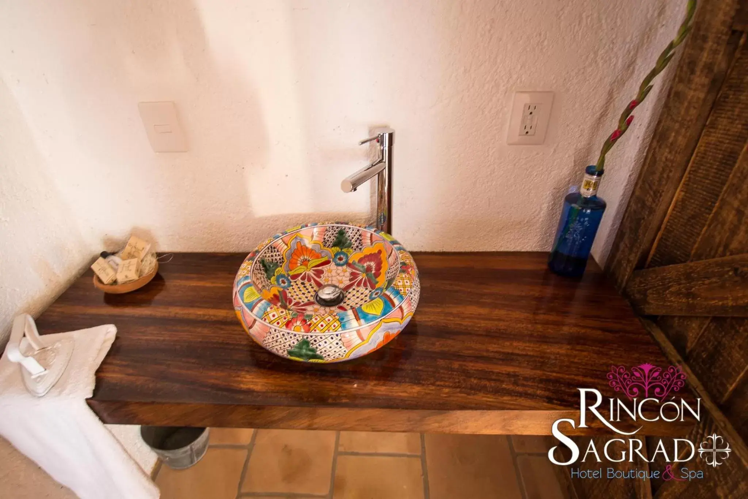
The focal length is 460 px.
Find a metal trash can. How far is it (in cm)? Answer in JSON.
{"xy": [176, 444], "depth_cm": 140.2}
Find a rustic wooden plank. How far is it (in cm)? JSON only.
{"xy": [413, 378], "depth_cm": 88.6}
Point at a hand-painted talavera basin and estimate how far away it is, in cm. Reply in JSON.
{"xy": [326, 291], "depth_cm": 102.8}
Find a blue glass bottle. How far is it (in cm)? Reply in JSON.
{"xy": [577, 227], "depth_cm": 105.6}
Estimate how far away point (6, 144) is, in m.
1.006
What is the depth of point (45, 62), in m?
0.996
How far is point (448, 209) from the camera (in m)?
1.173
